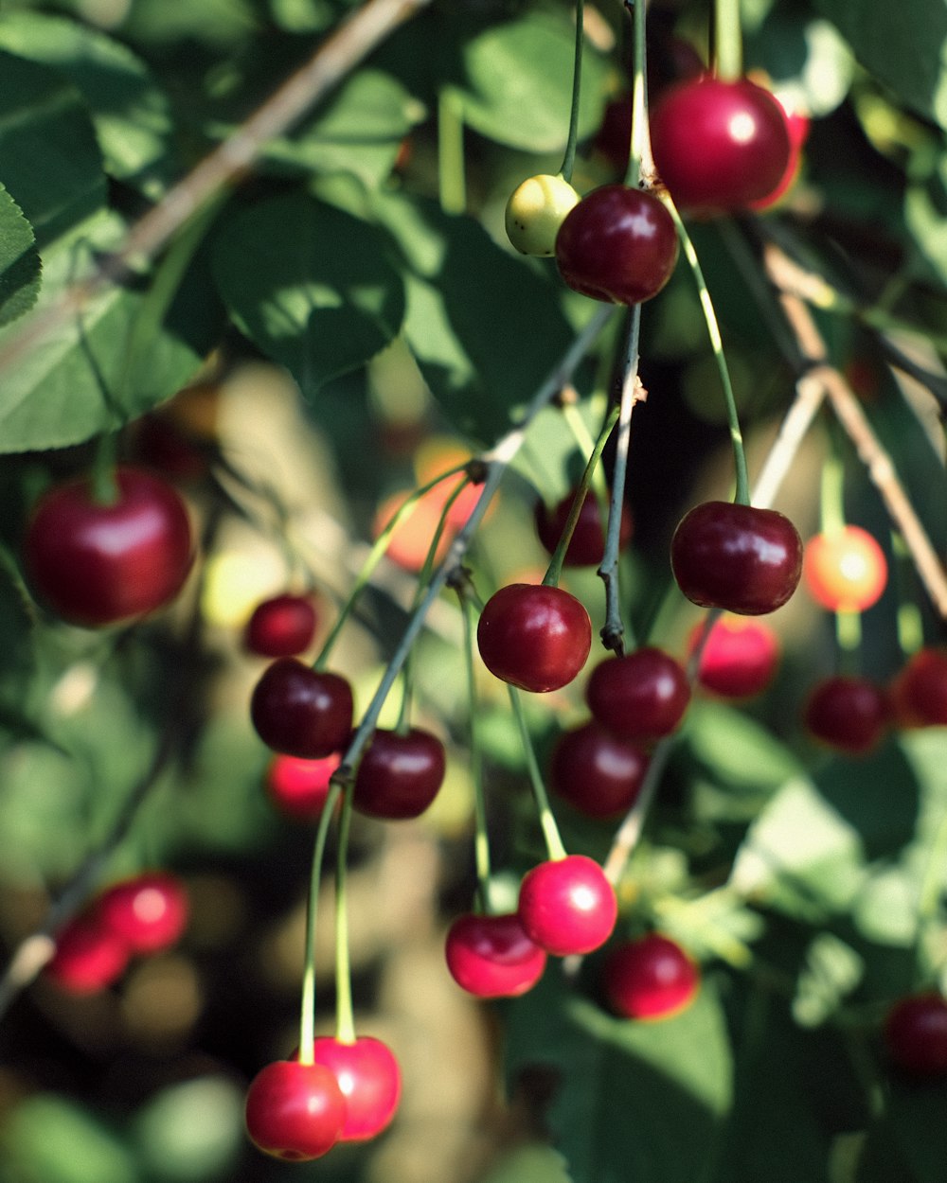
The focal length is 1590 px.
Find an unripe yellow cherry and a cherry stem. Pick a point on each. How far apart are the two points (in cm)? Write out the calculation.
Unripe yellow cherry: pixel (539, 212), depth ≈ 20.8 cm
Cherry stem: pixel (716, 355), depth ≈ 20.2 cm
Gap in the image plane ≈ 3.0 cm
Depth gap = 20.8 − 20.2 = 0.6 cm
Distance = √(gap in the image plane² + depth gap²) = √(3.0² + 0.6²) = 3.1 cm
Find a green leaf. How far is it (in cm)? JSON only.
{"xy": [309, 287], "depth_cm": 25.9}
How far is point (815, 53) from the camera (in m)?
0.307
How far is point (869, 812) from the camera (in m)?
0.332
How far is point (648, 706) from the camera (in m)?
0.243
